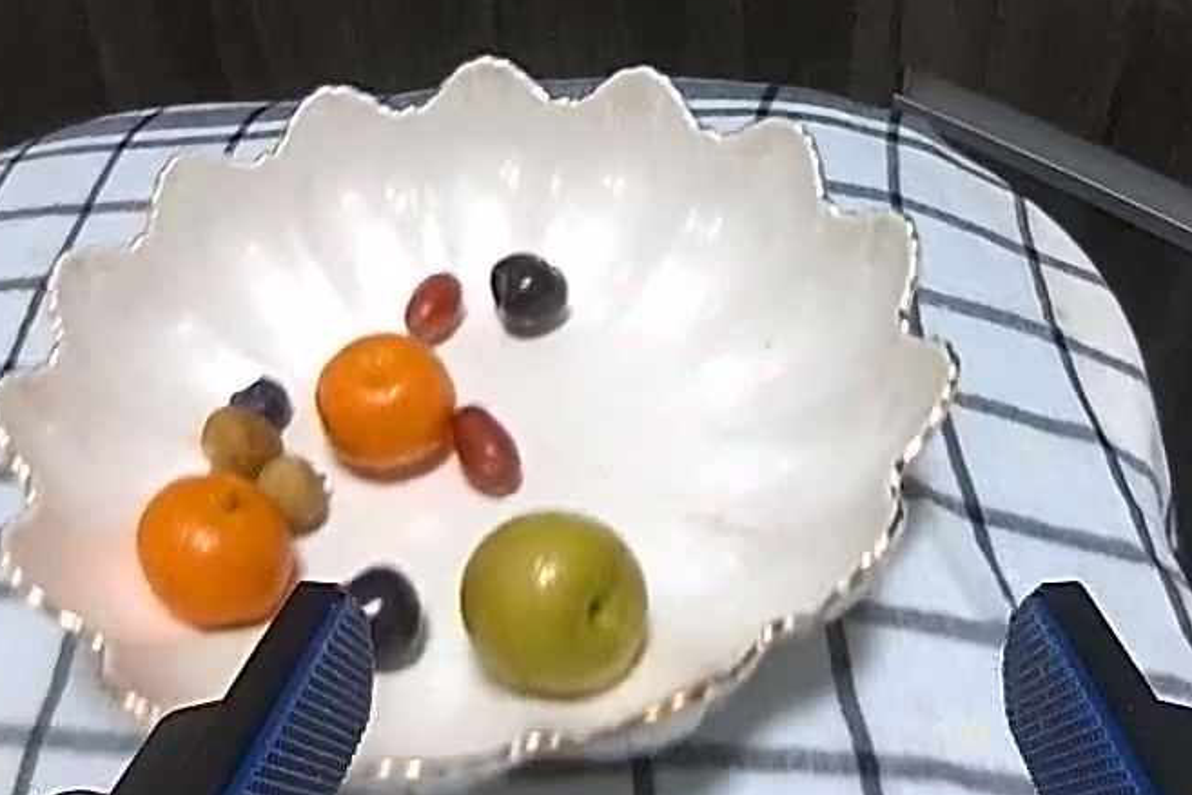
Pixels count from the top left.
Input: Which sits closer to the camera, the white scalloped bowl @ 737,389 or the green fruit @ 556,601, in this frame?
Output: green fruit
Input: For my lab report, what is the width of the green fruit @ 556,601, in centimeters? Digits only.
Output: 4.7
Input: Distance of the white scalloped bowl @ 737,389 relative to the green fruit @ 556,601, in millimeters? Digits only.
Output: 127
